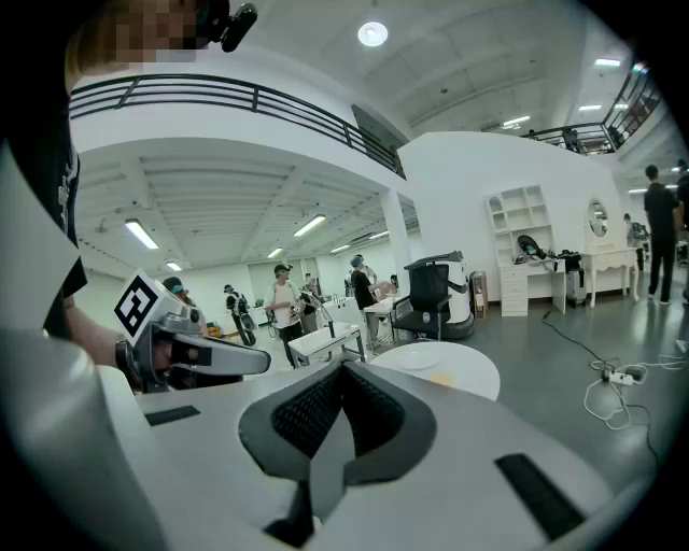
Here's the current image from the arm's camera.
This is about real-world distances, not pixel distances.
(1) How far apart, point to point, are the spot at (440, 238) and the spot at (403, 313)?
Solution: 1.67 metres
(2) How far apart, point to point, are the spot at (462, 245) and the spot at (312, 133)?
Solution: 2.92 metres
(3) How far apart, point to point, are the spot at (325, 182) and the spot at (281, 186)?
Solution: 0.70 metres
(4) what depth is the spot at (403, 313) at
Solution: 2.37 metres
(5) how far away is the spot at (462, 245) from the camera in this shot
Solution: 2.53 metres
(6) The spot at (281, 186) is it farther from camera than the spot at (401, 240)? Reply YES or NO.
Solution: NO
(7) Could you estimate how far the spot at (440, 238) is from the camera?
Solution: 2.79 metres
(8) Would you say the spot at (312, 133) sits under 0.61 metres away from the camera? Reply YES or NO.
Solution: NO
